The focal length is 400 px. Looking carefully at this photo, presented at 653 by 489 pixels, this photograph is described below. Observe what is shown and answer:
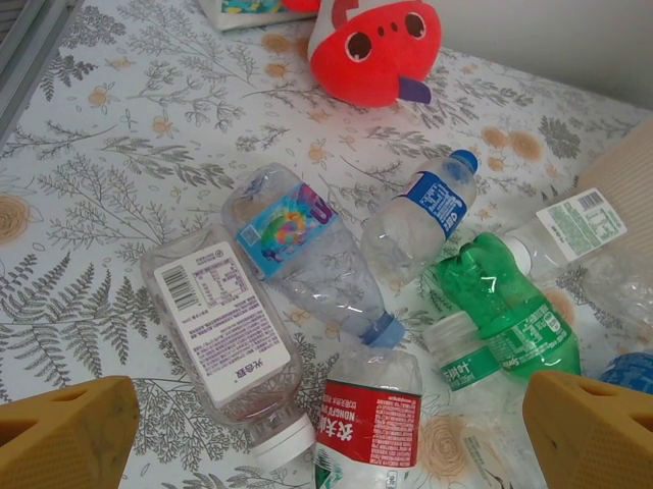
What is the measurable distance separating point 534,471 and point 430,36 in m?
0.375

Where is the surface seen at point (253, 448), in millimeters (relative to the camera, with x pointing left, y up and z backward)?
(41, -122, -239)

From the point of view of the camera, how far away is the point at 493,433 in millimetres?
311

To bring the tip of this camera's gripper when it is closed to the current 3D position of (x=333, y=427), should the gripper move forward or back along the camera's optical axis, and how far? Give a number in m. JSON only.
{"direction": "forward", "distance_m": 0.140}

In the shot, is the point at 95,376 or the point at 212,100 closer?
the point at 95,376

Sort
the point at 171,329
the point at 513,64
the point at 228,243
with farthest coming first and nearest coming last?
1. the point at 513,64
2. the point at 228,243
3. the point at 171,329

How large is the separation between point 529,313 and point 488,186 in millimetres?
168

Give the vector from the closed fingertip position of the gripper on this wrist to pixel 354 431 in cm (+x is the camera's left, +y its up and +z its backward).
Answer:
(-1.6, -7.1, -13.3)

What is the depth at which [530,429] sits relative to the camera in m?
0.092

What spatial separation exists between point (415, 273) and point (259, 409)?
148 millimetres

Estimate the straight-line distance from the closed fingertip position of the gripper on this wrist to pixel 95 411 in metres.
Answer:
0.049

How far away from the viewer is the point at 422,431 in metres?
0.299

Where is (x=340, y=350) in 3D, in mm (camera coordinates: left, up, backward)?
(-14, -82, -309)

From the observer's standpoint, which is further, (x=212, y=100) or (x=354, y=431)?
(x=212, y=100)

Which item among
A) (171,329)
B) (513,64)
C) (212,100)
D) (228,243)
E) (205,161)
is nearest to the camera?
(171,329)

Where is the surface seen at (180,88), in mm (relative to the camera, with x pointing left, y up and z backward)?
(132, 146, -371)

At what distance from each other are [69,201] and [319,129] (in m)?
0.224

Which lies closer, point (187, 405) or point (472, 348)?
point (187, 405)

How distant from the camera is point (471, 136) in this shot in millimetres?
443

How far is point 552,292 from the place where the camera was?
383 millimetres

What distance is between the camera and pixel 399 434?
227 mm

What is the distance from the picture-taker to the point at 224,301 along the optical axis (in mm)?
261

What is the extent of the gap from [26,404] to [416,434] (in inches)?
8.50

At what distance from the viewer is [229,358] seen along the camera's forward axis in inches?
9.71

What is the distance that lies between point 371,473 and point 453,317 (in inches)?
5.24

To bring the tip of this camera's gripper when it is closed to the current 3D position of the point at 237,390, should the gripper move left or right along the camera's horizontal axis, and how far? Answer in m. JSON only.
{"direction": "left", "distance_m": 0.052}

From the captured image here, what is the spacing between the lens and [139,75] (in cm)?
36.5
